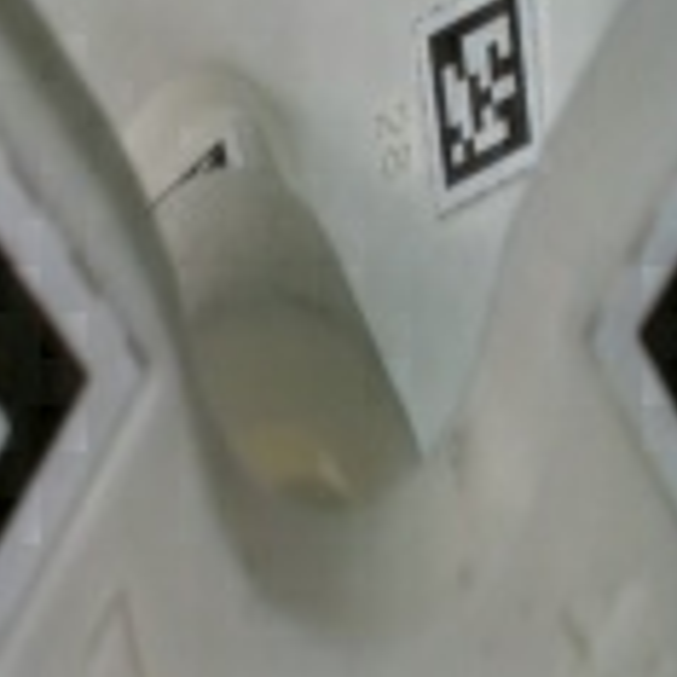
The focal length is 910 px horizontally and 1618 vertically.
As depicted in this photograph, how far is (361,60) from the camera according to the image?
0.194m

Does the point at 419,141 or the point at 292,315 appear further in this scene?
the point at 419,141

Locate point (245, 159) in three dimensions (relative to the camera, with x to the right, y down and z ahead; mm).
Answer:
(-15, -17, 151)

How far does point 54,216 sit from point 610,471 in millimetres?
39

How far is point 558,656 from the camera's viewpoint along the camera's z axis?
69 millimetres

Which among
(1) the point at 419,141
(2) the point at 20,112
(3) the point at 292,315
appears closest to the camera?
(2) the point at 20,112

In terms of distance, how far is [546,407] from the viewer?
63mm

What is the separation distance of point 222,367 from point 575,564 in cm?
4.7

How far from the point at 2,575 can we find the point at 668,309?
1.78 inches

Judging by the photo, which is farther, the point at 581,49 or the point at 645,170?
the point at 581,49

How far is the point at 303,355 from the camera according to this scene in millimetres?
105

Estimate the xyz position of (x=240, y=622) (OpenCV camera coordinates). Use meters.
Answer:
(-0.007, 0.011, 0.064)

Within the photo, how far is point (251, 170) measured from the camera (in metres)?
0.145

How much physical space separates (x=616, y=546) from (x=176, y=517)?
0.102 ft

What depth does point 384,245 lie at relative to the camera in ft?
0.665

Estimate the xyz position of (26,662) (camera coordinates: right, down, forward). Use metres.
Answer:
(-0.021, 0.012, 0.061)

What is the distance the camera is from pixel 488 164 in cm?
20.4

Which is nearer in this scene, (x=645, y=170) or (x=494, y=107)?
(x=645, y=170)

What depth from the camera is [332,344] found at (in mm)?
106

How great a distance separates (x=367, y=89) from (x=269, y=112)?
21mm

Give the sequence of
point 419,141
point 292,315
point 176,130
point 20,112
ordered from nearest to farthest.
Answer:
point 20,112 < point 292,315 < point 176,130 < point 419,141

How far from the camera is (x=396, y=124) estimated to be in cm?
19.8

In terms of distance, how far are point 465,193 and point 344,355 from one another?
0.336 feet
